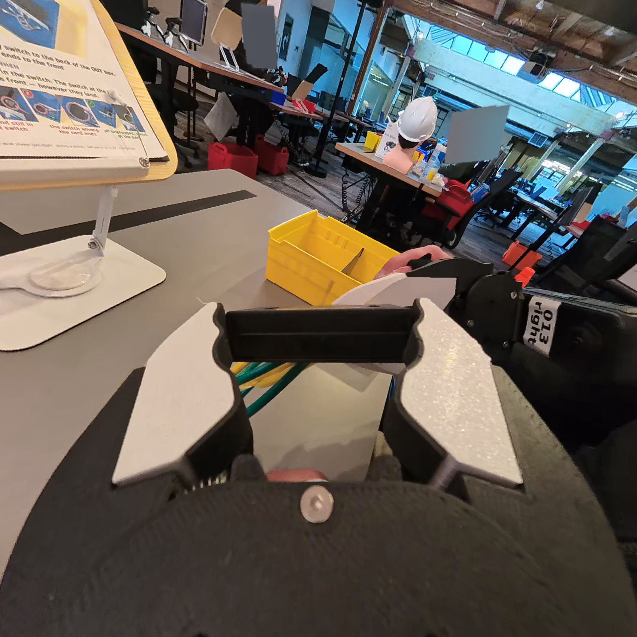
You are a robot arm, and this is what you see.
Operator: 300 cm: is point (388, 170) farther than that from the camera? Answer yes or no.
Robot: No.
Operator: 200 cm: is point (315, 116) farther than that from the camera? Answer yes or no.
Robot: Yes.
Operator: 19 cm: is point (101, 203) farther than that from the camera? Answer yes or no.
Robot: Yes.
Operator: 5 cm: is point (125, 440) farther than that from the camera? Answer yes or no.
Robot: Yes.
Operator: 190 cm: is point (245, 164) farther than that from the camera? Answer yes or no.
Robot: Yes.
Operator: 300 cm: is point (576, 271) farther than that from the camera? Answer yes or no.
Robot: No.
